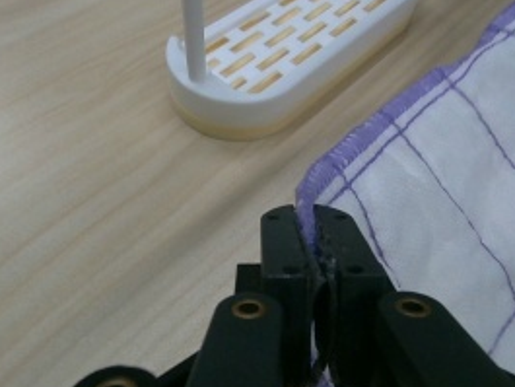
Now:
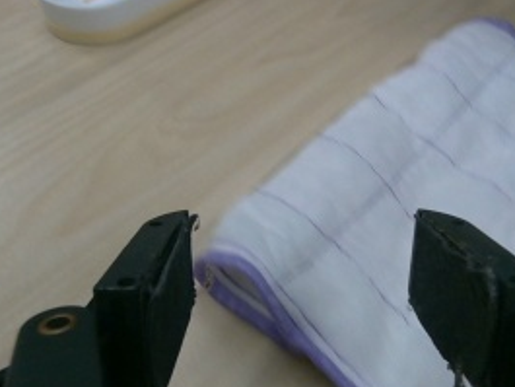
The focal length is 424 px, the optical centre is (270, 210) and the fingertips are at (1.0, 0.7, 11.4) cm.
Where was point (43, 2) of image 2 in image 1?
[182, 88]
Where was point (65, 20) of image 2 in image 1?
[211, 113]
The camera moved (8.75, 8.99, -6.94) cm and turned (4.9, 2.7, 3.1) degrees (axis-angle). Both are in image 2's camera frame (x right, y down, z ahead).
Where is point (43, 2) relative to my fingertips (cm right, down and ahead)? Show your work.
In image 1: (182, 88)
Lens distortion: small
Without the rotation = (182, 88) rotated by (-4.9, -2.7, -3.1) degrees = (157, 131)
Disparity in y = 131 − 2 = 129 px
Pixels from centre = 131 − 210 = -79 px
Depth = (focal length × move down − pixels from centre × move ahead) ÷ disparity = (424 × 8.99 − (-79) × (-6.94)) ÷ 129 = (3811.76 − 548.26) ÷ 129 = 3263.5 ÷ 129 = 25.3 cm
Right of the camera ≈ -13.7 cm
Down from the camera ≈ -12.5 cm
From the fingertips = (right, down, depth) − fingertips = (-13.7, -12.5, 25.3) − (1.0, 0.7, 11.4) = (-14.7, -13.2, 13.9) cm
Between the fingers? no
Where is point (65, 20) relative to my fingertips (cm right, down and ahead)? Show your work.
In image 1: (211, 113)
Lens distortion: small
Without the rotation = (211, 113) rotated by (-4.9, -2.7, -3.1) degrees = (187, 154)
Disparity in y = 154 − 20 = 134 px
Pixels from centre = 154 − 210 = -56 px
Depth = (focal length × move down − pixels from centre × move ahead) ÷ disparity = (424 × 8.99 − (-56) × (-6.94)) ÷ 134 = (3811.76 − 388.64) ÷ 134 = 3423.12 ÷ 134 = 25.5 cm
Right of the camera ≈ -12.5 cm
Down from the camera ≈ -11.6 cm
From the fingertips = (right, down, depth) − fingertips = (-12.5, -11.6, 25.5) − (1.0, 0.7, 11.4) = (-13.5, -12.3, 14.1) cm
Between the fingers? no
